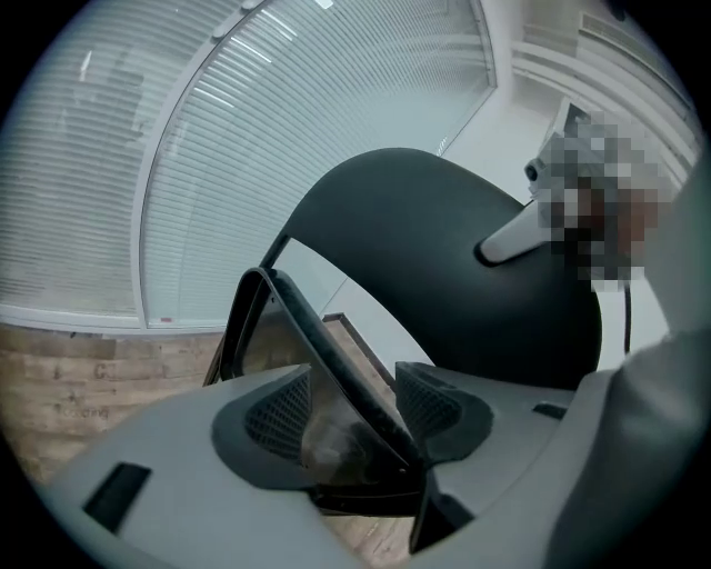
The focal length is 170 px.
Which is more close to camera, point (x=492, y=253) or point (x=364, y=306)? point (x=492, y=253)
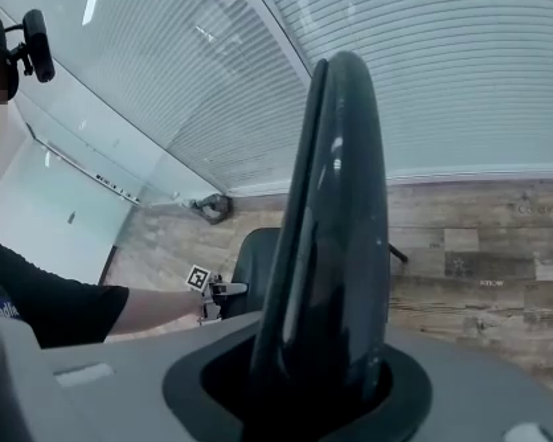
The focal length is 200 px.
Which is more close to camera, point (x=193, y=274) or point (x=400, y=277)? point (x=193, y=274)
